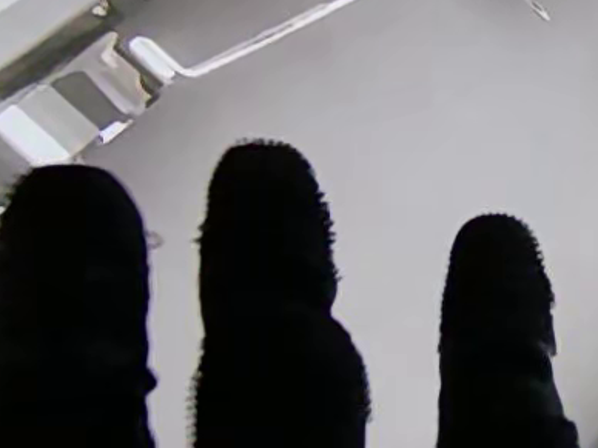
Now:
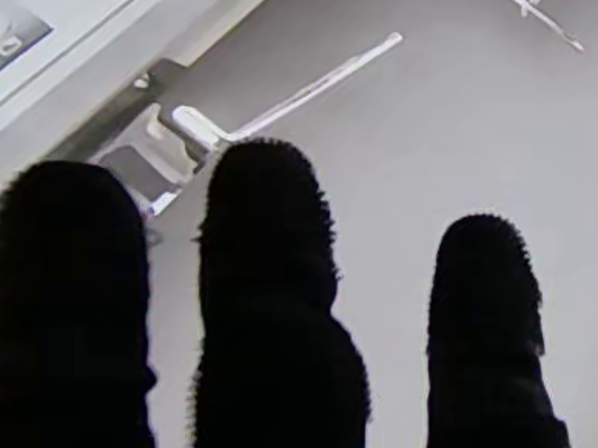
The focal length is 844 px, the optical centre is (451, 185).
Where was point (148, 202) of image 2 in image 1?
[98, 130]
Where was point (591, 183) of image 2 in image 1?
[545, 152]
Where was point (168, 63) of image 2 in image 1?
out of view
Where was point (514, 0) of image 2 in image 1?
out of view
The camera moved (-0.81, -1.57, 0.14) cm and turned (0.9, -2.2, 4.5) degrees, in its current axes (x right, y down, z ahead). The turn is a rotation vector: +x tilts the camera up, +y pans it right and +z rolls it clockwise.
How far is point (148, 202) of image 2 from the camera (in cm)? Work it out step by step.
Same point in image 1: (98, 130)
Lens distortion: small
Without the rotation = (98, 130) rotated by (-0.9, 2.2, -4.5) degrees = (133, 170)
Shift in y = 170 − 202 = -32 px
Pixels from centre = 170 − 185 = -15 px
Depth = (focal length × move down − pixels from centre × move ahead) / shift = (844 × (-1.57) − (-15) × 0.14) / (-32) = (-1325.08 − (-2.1)) / (-32) = -1322.98 / (-32) = 41.3 cm
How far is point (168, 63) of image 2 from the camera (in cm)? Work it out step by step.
Same point in image 1: out of view, so can't triangulate
Estimated depth ≈ 43.8 cm
